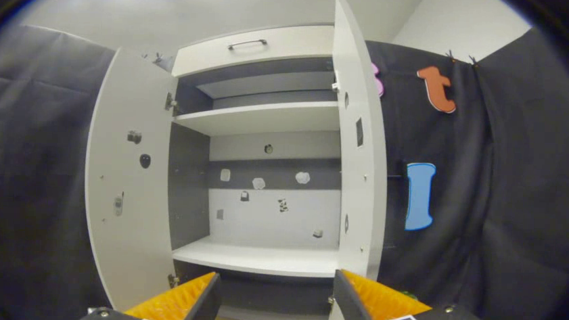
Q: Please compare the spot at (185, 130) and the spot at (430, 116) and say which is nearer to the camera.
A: The spot at (185, 130) is nearer the lens.
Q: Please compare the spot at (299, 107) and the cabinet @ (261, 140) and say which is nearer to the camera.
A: The spot at (299, 107) is nearer the lens.
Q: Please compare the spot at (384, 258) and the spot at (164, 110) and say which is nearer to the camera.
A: The spot at (164, 110) is nearer the lens.
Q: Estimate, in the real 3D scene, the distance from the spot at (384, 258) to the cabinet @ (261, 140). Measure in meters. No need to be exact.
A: Straight line: 0.75 meters.
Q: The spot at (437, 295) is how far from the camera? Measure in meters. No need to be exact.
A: Maybe 0.69 meters.
